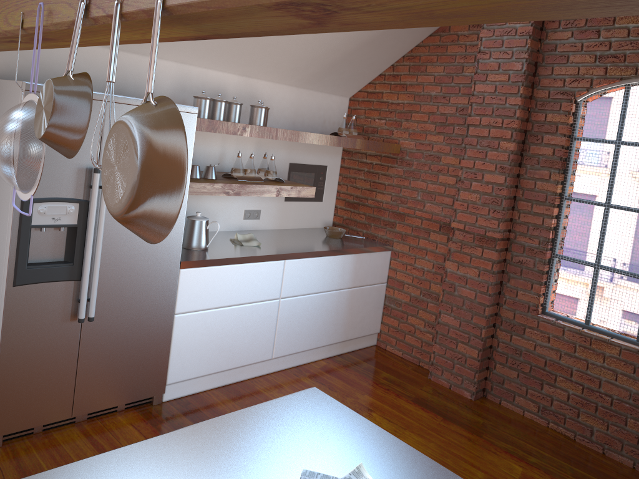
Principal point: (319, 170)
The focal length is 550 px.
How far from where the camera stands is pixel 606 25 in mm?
3468

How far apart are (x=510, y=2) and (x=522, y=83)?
11.0 ft

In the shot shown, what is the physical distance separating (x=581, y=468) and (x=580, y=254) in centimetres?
398

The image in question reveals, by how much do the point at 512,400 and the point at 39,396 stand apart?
9.70ft

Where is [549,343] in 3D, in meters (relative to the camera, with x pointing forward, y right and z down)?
(3.64, 1.52, 1.15)

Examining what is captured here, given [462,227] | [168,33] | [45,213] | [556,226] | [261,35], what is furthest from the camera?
[462,227]

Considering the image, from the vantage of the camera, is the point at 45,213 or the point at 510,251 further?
the point at 510,251

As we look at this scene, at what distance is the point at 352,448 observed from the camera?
145cm

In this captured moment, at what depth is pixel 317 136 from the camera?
3.90m

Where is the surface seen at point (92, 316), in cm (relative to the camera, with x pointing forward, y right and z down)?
(282, -116, 75)

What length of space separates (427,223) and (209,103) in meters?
1.97

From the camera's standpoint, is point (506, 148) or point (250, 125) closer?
point (250, 125)

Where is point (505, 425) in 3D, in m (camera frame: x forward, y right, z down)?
(3.56, 1.21, 1.65)

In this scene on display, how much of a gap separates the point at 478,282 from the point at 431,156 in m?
1.05

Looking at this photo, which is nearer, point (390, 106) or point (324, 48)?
point (324, 48)

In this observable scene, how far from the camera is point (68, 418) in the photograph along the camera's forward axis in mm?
2981

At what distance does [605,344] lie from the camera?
3.39 m

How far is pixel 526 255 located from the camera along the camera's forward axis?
12.4 ft

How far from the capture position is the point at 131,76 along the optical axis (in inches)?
141

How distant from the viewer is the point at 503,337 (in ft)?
12.6

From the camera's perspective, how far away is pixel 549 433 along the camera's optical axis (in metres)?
3.53

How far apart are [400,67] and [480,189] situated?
4.35ft

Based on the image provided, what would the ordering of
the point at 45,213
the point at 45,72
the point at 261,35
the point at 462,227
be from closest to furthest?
the point at 261,35, the point at 45,213, the point at 45,72, the point at 462,227
